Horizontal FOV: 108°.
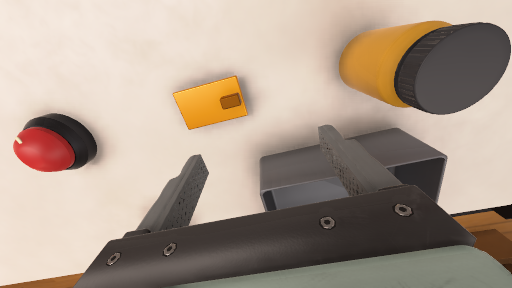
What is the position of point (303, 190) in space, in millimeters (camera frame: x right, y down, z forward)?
(86, 84, 341)

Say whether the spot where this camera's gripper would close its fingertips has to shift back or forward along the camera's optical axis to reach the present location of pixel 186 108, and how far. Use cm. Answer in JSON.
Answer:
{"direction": "forward", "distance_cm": 10.7}

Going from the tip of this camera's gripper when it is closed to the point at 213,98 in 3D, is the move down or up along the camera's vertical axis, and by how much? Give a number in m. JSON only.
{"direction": "up", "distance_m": 0.067}

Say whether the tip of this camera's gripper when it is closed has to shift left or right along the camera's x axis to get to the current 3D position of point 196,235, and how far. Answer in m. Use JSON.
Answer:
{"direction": "left", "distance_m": 0.023}

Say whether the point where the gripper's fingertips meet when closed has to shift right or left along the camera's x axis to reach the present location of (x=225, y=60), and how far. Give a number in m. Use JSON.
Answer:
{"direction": "left", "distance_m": 0.043}

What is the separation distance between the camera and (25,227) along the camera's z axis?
0.40 meters

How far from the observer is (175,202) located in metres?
0.11

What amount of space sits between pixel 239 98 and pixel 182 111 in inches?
3.34

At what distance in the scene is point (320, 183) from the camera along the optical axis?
333 mm

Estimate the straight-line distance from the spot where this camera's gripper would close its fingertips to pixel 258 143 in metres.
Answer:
0.15

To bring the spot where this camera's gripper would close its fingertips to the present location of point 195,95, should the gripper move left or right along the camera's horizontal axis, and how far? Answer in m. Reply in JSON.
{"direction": "left", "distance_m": 0.084}

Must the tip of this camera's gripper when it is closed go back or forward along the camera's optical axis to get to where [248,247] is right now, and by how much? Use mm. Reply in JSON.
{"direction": "back", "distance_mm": 98}

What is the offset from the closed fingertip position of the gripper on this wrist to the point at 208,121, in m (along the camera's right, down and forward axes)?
(-0.070, -0.038, 0.115)

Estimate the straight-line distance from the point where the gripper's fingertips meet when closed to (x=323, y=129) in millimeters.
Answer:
51

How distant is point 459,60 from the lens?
0.412ft

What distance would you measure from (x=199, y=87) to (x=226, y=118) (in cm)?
5.3

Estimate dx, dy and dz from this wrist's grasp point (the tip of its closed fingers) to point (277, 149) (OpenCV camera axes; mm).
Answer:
(32, 3, 154)

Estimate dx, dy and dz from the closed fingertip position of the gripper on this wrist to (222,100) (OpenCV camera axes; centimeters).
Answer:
(-4.5, -6.1, 8.5)

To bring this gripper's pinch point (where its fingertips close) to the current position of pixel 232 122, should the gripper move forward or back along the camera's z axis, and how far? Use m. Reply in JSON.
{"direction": "forward", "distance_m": 0.134}

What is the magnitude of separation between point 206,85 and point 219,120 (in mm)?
50
